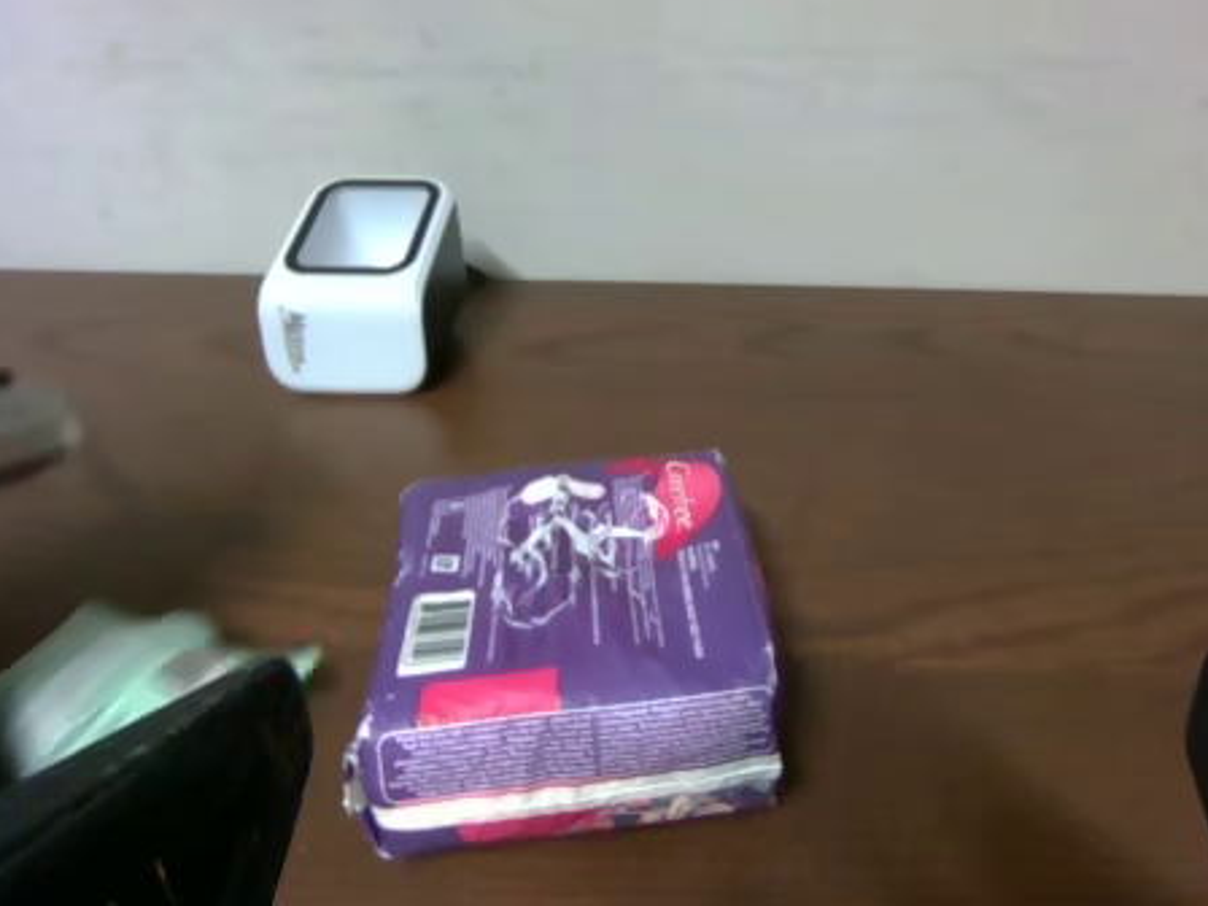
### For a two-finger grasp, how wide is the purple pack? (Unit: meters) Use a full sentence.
The span of the purple pack from edge to edge is 0.105m.

